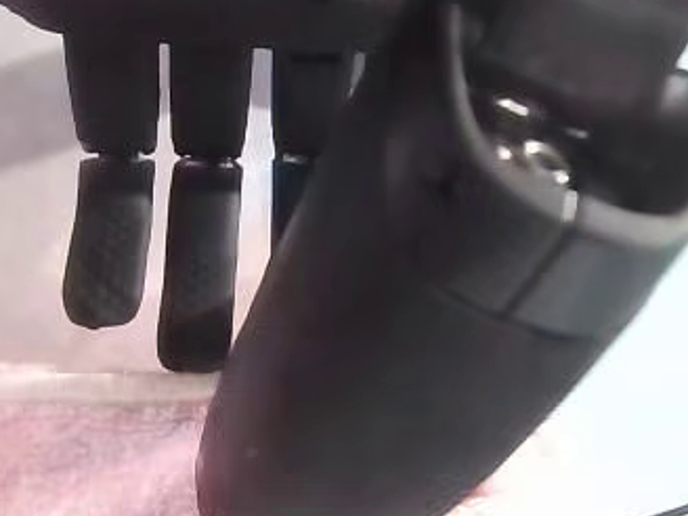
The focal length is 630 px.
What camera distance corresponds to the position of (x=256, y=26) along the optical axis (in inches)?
2.73

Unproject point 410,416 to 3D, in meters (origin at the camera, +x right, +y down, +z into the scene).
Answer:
(0.006, 0.015, 0.063)

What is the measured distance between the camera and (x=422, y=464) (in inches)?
2.63

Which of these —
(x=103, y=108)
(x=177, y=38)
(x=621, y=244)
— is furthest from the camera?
(x=103, y=108)

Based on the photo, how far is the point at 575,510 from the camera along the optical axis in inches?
7.04

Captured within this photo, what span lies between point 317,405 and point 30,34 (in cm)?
14.6

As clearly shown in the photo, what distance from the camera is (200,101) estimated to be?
0.132 m

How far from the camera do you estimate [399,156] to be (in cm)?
5.3

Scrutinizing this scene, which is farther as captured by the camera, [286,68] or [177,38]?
[286,68]

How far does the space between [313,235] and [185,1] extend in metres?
0.027

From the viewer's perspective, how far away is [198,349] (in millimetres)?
140

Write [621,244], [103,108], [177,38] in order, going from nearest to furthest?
[621,244] < [177,38] < [103,108]

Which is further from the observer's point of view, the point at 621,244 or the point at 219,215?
the point at 219,215

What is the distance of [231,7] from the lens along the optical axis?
6.3 centimetres

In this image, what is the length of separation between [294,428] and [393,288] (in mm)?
22

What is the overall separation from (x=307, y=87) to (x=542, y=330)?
0.087m

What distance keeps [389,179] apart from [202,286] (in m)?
0.092

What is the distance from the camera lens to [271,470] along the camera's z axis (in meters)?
0.074

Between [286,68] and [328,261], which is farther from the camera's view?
[286,68]

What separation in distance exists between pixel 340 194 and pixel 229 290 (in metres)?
0.086

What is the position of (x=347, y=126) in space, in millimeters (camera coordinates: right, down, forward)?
(0, -13, 59)

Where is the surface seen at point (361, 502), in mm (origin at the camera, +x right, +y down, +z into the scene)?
(2, 26, 72)

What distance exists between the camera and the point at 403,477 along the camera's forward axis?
0.224ft
